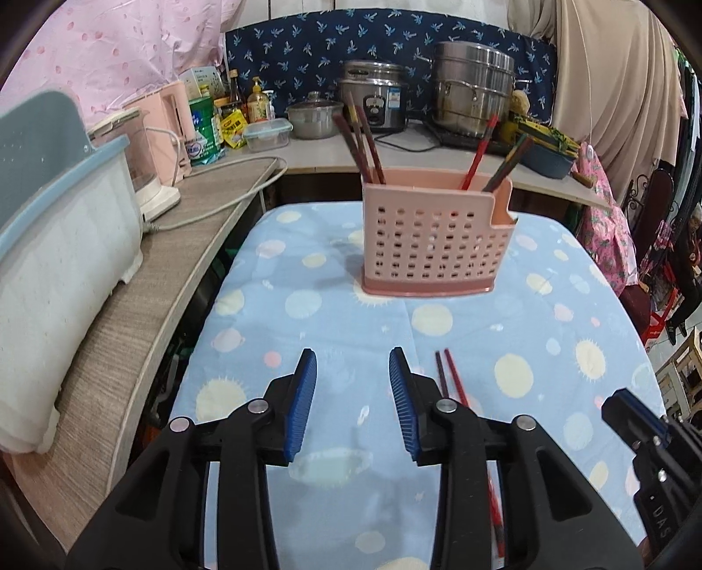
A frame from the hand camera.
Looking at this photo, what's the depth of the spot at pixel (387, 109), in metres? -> 0.739 metres.
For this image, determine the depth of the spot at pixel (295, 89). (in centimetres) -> 93.2 centimetres.
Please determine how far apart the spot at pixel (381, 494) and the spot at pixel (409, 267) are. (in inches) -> 9.6 inches.
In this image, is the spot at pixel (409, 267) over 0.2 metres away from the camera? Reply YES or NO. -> YES.
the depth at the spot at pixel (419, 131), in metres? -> 0.883 metres.
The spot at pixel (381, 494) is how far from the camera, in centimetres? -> 17.8 centimetres.
